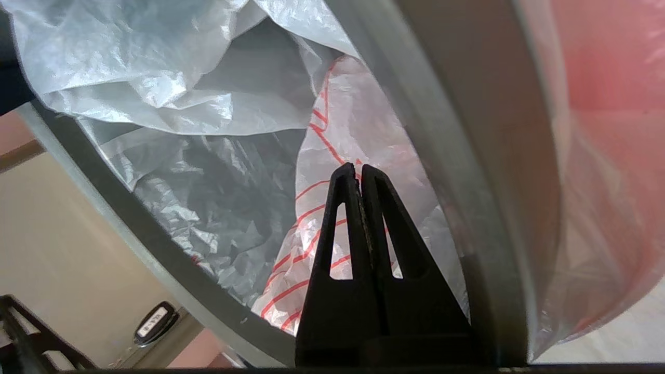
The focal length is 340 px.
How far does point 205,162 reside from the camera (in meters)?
0.23

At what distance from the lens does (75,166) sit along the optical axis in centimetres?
21.6

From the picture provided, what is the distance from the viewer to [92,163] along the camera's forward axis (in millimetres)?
222

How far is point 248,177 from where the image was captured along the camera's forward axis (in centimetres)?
23.5

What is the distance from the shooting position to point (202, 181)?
23.1cm

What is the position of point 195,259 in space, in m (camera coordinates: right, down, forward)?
(-0.097, 0.051, 0.235)

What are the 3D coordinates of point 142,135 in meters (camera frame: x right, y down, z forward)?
(-0.127, -0.035, 0.222)

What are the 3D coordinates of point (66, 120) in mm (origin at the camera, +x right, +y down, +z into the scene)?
(-169, -42, 211)

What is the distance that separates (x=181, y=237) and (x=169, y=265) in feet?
0.07

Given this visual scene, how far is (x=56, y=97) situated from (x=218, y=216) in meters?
0.12

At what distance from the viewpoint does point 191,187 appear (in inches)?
9.10

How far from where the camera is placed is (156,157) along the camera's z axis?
0.745 ft

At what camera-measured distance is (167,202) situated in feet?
0.77

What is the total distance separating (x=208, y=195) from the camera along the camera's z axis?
232mm
